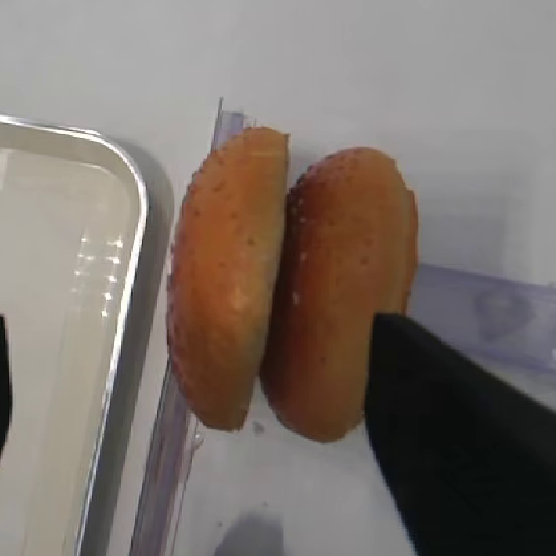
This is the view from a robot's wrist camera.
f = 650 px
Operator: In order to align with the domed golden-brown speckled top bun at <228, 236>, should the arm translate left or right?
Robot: Right, I think.
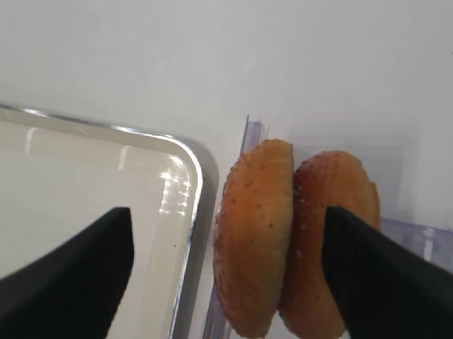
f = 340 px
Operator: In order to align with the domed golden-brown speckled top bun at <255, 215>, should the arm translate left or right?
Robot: Right, I think.
